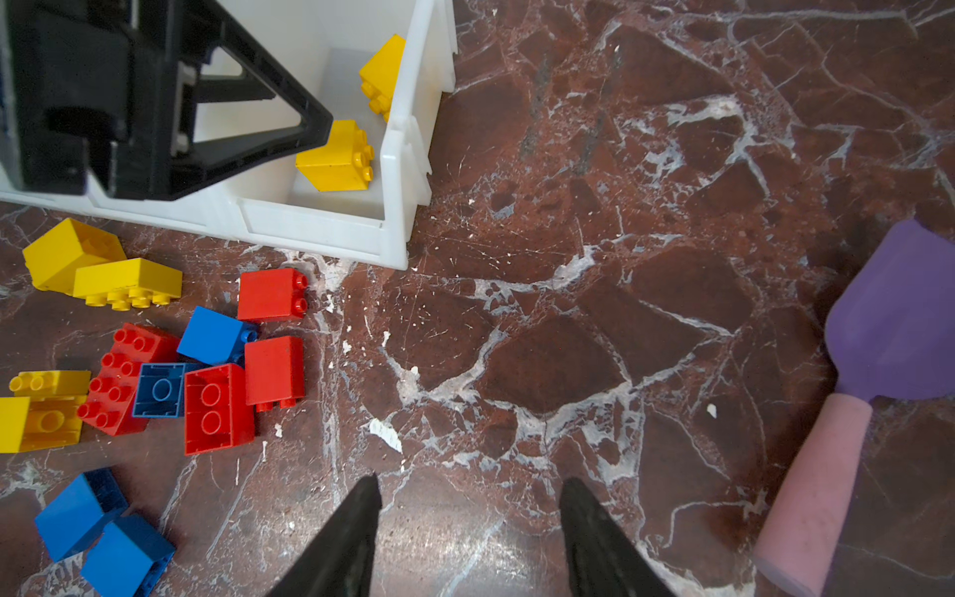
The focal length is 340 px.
Q1. Viewed in portrait after a clockwise quarter-turn, does the blue brick at (217, 337) lie toward the bottom or top?
A1. top

Q2. Which word wrongly describes where the yellow brick at (74, 245) is relative to the red lego at (220, 417), left or right?
A2. right

Q3. Treated as a south-up map, would the red lego at (220, 417) lie to the south of the yellow brick at (74, 245)?
A3. no

